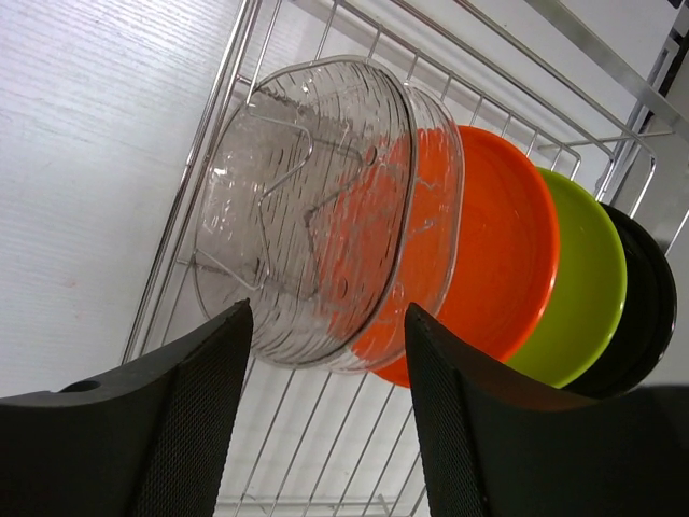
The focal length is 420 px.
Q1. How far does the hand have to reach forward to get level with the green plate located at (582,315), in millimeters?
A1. Around 47 millimeters

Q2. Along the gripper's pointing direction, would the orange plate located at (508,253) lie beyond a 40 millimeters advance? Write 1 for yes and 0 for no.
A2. 1

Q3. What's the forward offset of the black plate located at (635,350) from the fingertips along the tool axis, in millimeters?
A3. Around 42 millimeters

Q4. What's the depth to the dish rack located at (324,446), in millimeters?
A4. Around 363 millimeters

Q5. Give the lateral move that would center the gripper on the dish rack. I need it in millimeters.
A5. Left by 11 millimeters

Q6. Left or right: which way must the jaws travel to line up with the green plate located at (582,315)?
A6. Right

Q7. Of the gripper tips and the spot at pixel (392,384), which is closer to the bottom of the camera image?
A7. The spot at pixel (392,384)

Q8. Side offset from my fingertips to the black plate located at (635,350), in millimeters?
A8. Right by 186 millimeters

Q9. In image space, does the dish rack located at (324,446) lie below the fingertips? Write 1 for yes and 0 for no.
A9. 1

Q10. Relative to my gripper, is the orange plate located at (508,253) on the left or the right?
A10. Right

